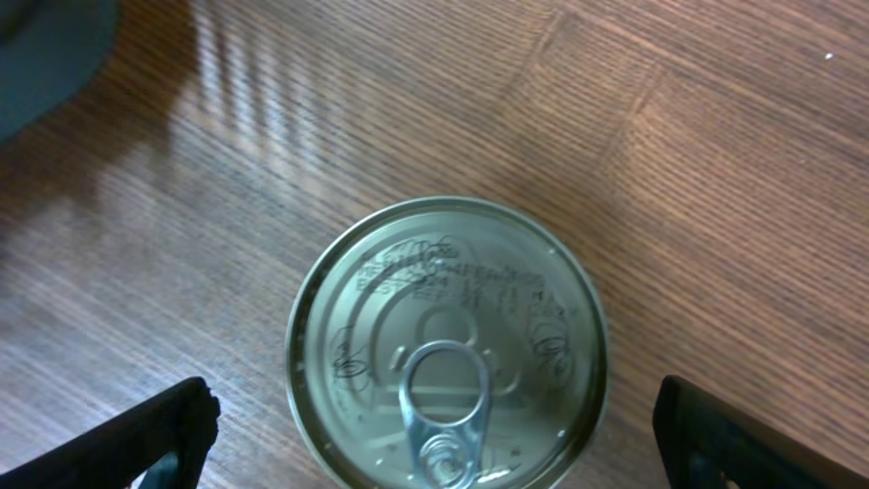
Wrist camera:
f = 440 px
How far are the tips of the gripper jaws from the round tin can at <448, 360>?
1.2 cm
